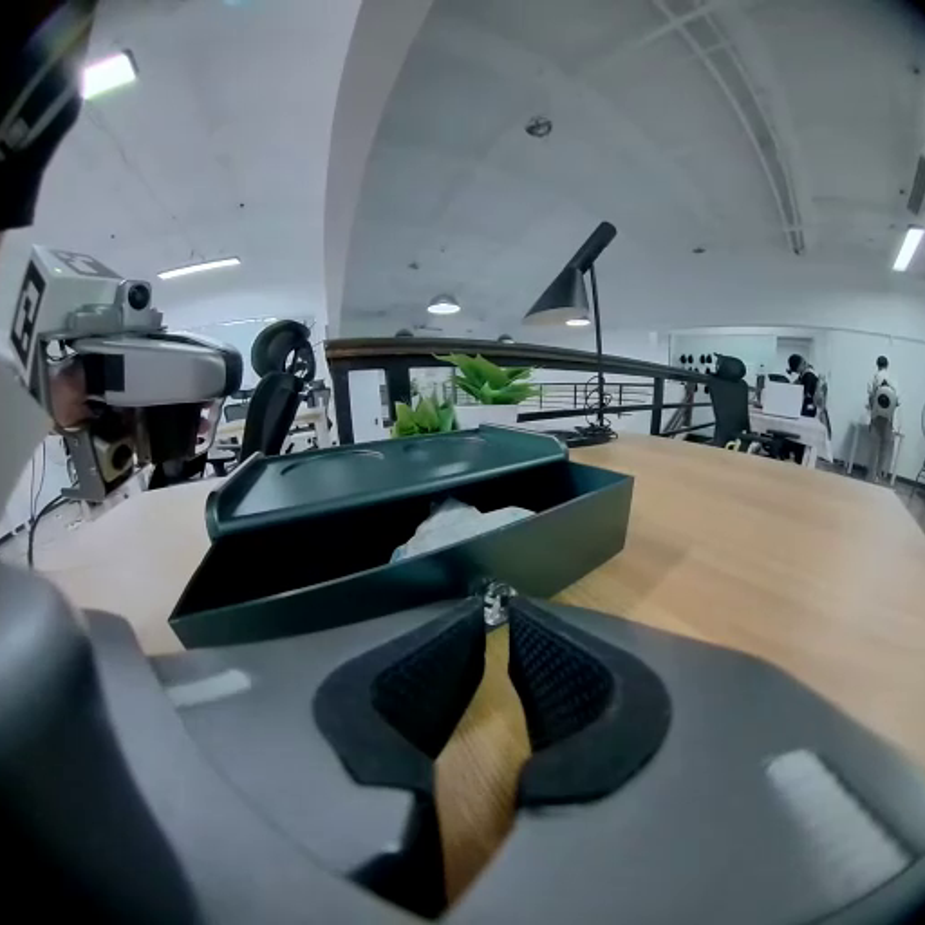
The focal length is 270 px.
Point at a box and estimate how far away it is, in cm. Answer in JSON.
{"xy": [322, 512], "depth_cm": 14.0}
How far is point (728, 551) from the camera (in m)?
0.19
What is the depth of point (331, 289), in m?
2.56
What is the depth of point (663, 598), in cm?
15.7
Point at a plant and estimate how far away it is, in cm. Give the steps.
Pixel: (490, 383)
Edges: (456, 374), (537, 392)
Apparent span = sqrt((537 - 456)**2 + (392 - 374)**2) = 83 px
Real span ~ 13.1 cm
Depth = focal length * real span / apparent span = 270 * 13.1 / 83 = 42.6 cm
